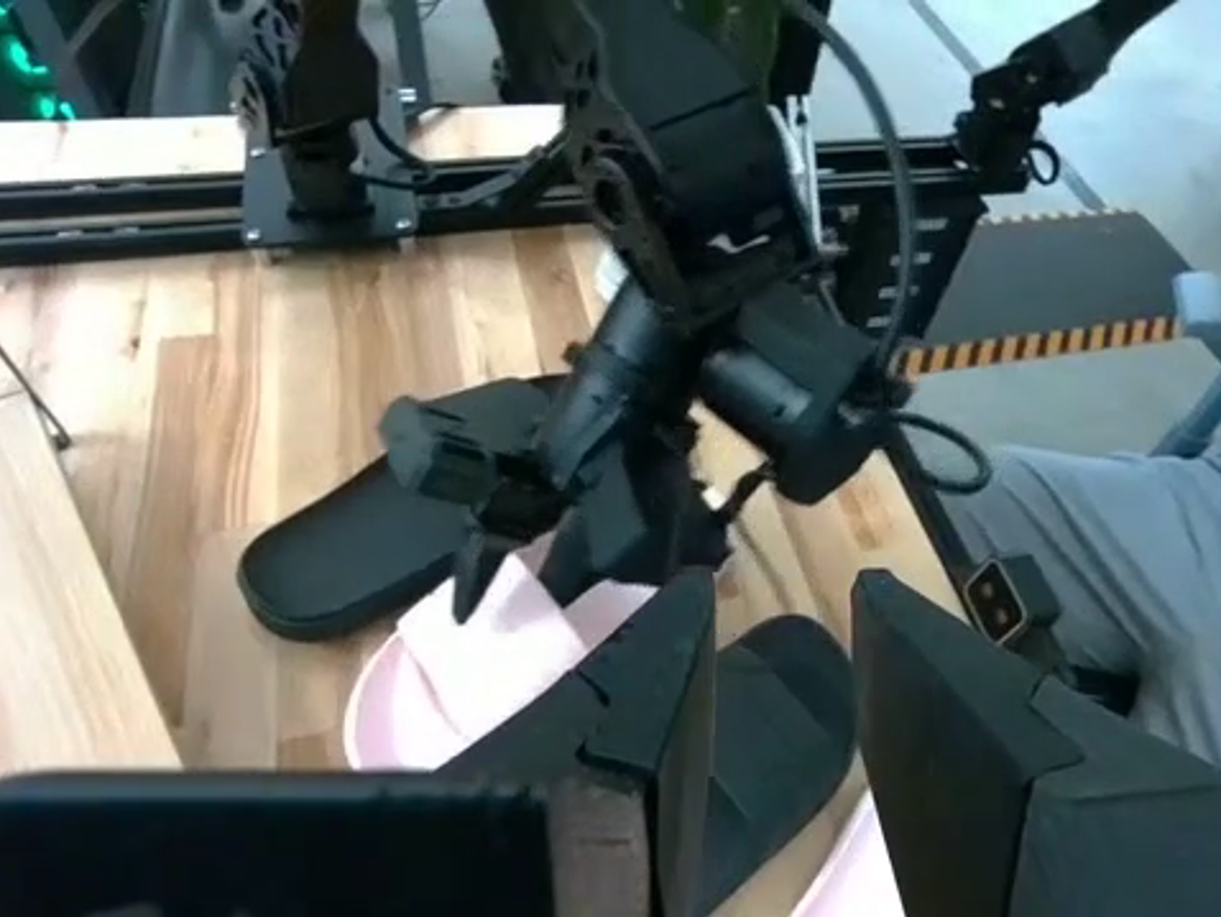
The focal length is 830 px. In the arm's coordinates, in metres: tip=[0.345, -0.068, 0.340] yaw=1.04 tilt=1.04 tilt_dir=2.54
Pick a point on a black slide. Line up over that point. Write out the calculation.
Black slide: pixel (348, 560)
Where the gripper would land: below the image
Gap right in the image ≈ -0.183 m
Gap up in the image ≈ 0.197 m
Image right, in the arm's axes = (cos(yaw), sin(yaw)) = (cos(1.04), sin(1.04)) = (0.506, 0.862)
Image up, in the arm's axes = (-sin(yaw), cos(yaw)) = (-0.862, 0.506)
Move = gap right · image right + gap up · image up = -0.183 · (0.506, 0.862) + 0.197 · (-0.862, 0.506) = (-0.262, -0.058) m
Goal = tip + move = (0.345, -0.068) + (-0.262, -0.058) = (0.083, -0.126) m
Length of the move = √((-0.262)² + (-0.058)²) = 0.268 m
Lined up already (within 0.02 m)? 0.268 ≥ 0.02, so no
